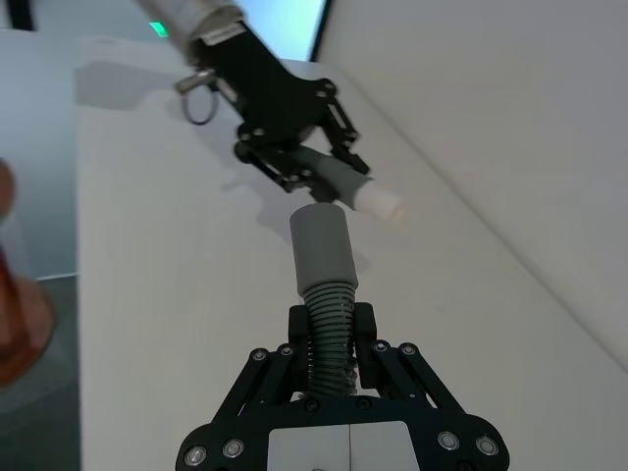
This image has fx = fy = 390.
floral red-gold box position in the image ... Not in this picture
